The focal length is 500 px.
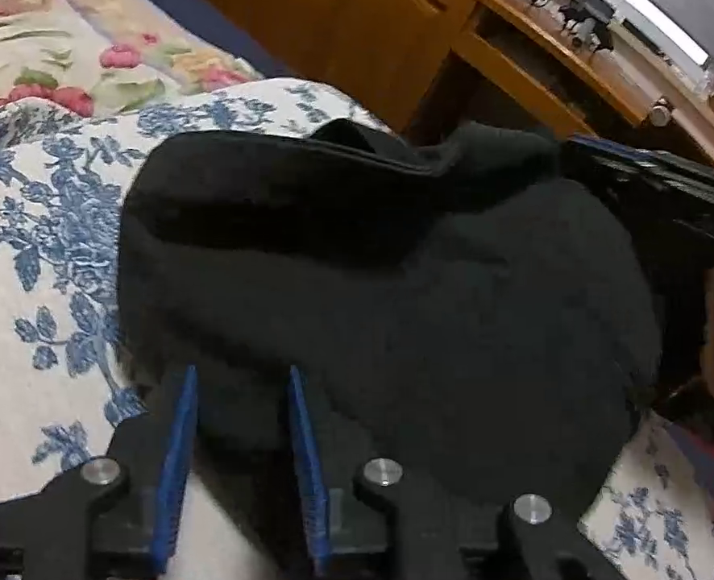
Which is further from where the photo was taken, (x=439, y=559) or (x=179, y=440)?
(x=179, y=440)

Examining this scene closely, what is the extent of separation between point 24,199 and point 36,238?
21mm

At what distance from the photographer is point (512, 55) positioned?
3.549 ft

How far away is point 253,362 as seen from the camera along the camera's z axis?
14.0cm

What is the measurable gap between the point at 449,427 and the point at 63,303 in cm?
13.5

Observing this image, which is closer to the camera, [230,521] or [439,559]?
[439,559]

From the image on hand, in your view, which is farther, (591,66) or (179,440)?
(591,66)

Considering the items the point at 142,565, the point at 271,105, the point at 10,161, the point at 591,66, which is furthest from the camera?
the point at 591,66

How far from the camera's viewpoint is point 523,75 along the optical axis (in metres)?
1.03

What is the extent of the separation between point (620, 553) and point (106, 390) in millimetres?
244

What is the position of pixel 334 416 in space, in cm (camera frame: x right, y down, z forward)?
(-0.4, 2.6, 9.9)

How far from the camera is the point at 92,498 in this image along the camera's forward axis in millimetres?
65

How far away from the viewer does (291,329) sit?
0.15 m

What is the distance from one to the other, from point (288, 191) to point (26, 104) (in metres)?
0.51

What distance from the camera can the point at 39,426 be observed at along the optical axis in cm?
12.1

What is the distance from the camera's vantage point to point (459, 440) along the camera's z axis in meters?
0.15

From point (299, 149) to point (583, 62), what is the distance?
1104 millimetres

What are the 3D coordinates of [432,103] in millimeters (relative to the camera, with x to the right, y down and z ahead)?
(215, -483, 1242)

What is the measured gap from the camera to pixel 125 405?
0.14 m

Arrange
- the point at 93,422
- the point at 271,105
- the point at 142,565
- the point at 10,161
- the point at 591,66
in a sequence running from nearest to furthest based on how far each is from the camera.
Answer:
the point at 142,565 < the point at 93,422 < the point at 10,161 < the point at 271,105 < the point at 591,66

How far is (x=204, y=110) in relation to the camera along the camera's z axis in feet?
0.79

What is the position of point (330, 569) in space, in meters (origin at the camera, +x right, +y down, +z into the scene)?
(-0.002, 0.043, 0.069)

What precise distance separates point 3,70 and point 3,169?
23.06 inches
